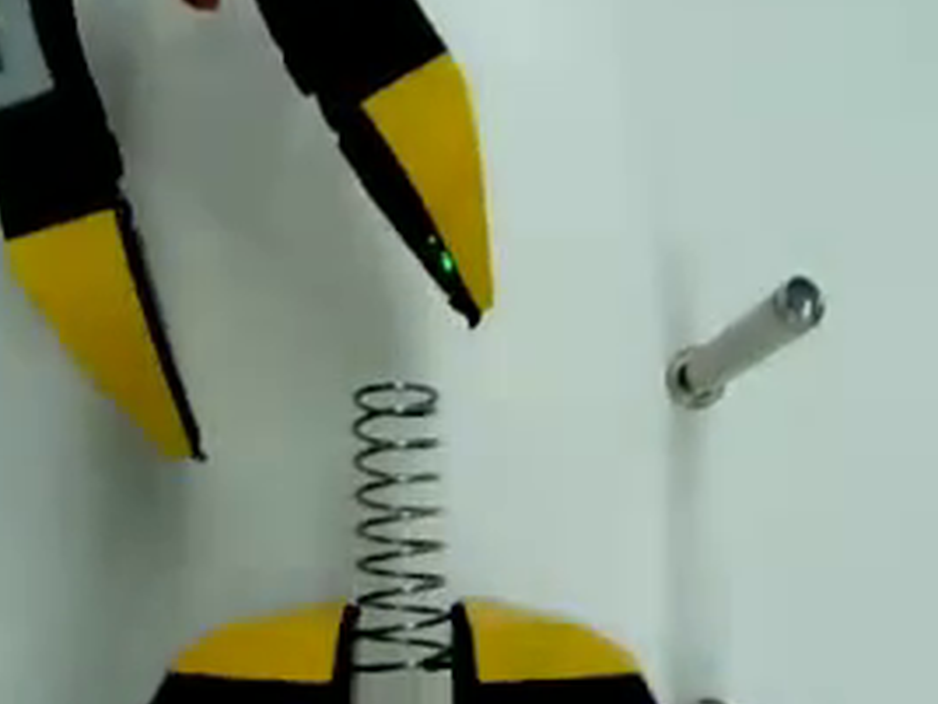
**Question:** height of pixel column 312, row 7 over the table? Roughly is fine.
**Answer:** 8 cm

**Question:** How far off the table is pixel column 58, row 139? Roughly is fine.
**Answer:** 8 cm

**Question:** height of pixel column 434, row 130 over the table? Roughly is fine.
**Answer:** 7 cm

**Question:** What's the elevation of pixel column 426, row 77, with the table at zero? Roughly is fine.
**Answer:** 7 cm

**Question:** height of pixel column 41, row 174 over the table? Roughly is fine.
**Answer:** 8 cm

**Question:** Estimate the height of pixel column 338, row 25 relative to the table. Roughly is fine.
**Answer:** 8 cm

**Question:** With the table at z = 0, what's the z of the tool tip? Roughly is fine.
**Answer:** 4 cm

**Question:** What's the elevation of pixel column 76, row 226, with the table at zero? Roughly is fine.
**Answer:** 8 cm

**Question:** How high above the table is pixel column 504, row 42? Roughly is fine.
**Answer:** 0 cm

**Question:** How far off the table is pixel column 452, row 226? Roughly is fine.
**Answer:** 6 cm

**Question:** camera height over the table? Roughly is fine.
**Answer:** 18 cm

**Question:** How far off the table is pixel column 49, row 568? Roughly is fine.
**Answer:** 0 cm

